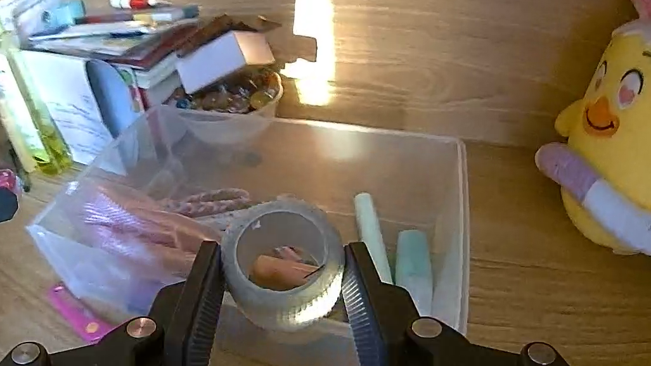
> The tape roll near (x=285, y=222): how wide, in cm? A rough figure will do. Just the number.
3
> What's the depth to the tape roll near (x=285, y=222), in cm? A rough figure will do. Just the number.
12
